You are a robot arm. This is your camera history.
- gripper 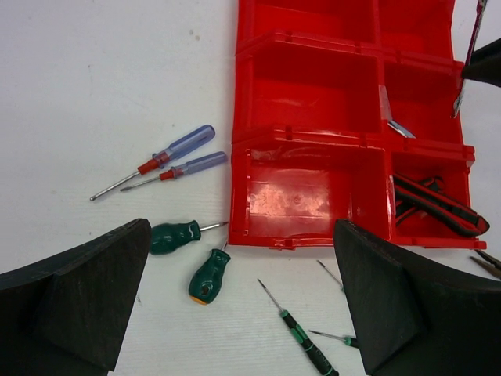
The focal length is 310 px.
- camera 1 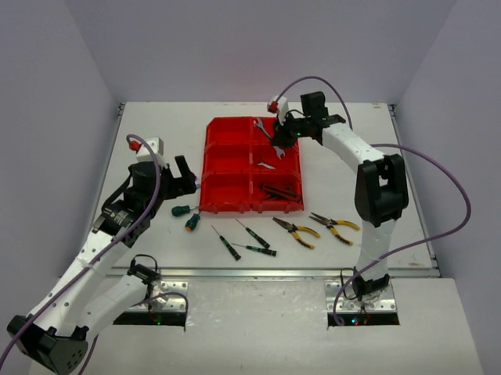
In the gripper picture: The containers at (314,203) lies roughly 26.3 cm from the fingertips.
